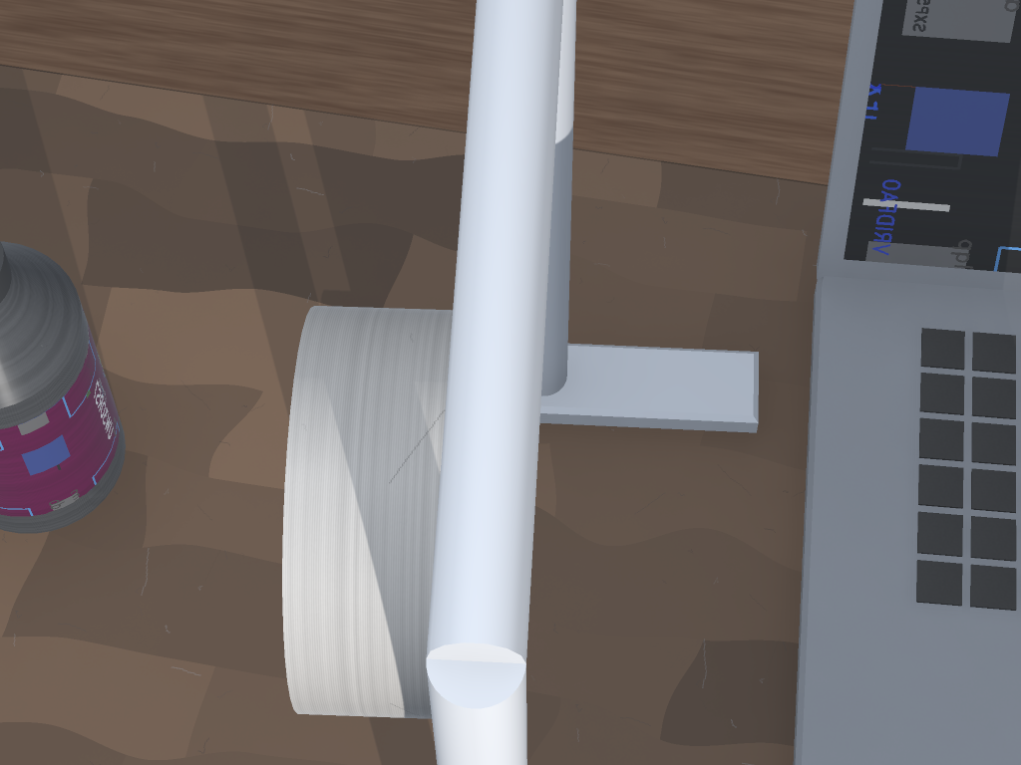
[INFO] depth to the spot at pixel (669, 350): 35.5 in
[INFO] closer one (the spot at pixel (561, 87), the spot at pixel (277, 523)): the spot at pixel (561, 87)
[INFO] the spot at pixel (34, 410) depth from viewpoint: 31.7 in
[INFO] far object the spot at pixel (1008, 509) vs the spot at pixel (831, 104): the spot at pixel (831, 104)
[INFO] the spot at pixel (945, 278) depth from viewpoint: 35.8 in
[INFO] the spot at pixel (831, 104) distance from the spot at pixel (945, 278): 33.6 in
